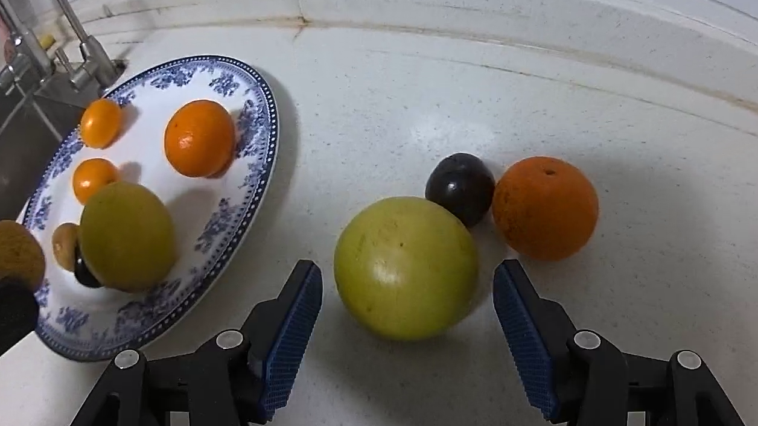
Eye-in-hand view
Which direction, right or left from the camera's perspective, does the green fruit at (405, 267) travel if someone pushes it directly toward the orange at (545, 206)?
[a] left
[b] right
b
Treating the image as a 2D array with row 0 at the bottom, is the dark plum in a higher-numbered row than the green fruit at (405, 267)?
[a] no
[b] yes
b
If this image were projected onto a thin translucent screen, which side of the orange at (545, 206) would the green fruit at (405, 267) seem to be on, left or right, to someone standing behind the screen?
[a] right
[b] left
a
